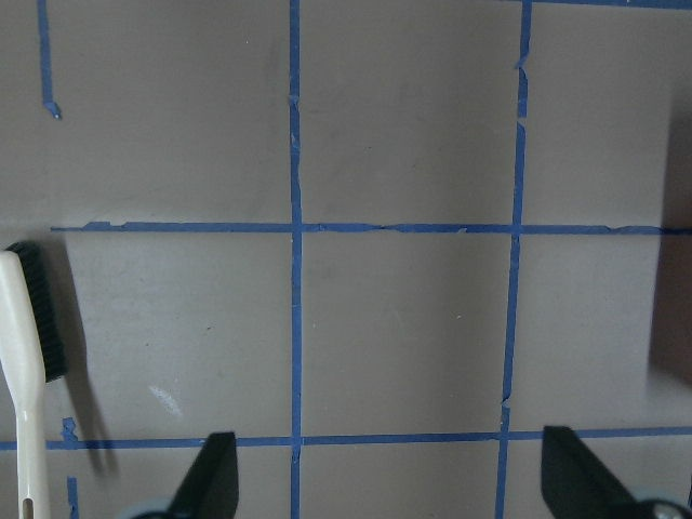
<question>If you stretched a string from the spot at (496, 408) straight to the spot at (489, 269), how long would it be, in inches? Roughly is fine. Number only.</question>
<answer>6</answer>
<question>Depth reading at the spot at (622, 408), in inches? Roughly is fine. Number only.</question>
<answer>23</answer>
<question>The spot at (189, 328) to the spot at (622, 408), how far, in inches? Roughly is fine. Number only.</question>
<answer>20</answer>
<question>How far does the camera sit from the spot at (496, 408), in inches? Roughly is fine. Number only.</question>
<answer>23</answer>
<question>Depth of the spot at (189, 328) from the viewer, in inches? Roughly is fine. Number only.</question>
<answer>21</answer>
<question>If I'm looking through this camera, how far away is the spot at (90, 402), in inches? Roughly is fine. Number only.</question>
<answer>21</answer>
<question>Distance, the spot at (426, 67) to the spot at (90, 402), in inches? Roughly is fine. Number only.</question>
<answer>20</answer>
